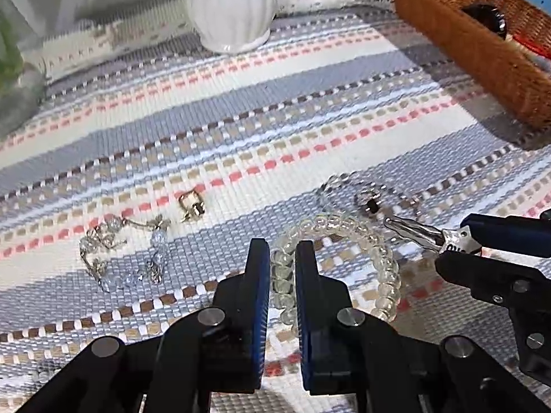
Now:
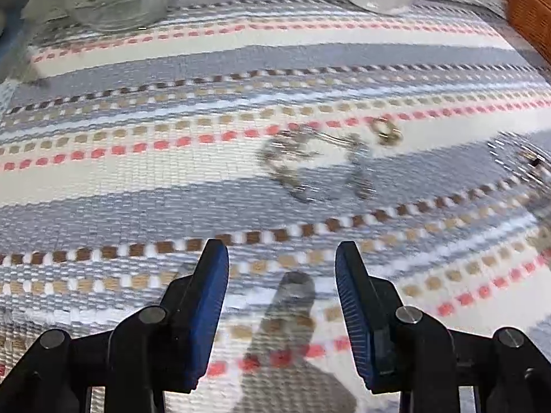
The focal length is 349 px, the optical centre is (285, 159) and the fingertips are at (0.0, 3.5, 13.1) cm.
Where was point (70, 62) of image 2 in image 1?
out of view
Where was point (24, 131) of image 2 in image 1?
out of view
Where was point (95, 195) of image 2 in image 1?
out of view
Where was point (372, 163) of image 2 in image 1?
[169, 245]
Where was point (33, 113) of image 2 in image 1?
out of view
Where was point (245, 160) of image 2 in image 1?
[72, 256]
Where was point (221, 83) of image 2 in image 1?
[64, 180]
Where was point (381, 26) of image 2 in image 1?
[228, 71]
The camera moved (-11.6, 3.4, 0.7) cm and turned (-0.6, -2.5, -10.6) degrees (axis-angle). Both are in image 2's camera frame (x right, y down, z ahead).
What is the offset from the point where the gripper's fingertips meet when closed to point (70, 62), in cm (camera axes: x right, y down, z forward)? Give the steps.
Match in image 1: out of view, so can't triangulate
Estimated depth ≈ 23.6 cm
Right of the camera ≈ -17.5 cm
Down from the camera ≈ -7.9 cm
Offset = (right, down, depth) - fingertips = (-17.5, -7.9, 23.6) - (0.0, 3.5, 13.1) = (-17.5, -11.4, 10.5) cm
Between the fingers? no
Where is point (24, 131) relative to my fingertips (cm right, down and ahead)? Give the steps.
Match in image 1: out of view, so can't triangulate
Estimated depth ≈ 18.4 cm
Right of the camera ≈ -17.5 cm
Down from the camera ≈ -1.9 cm
Offset = (right, down, depth) - fingertips = (-17.5, -1.9, 18.4) - (0.0, 3.5, 13.1) = (-17.5, -5.4, 5.3) cm
Between the fingers? no
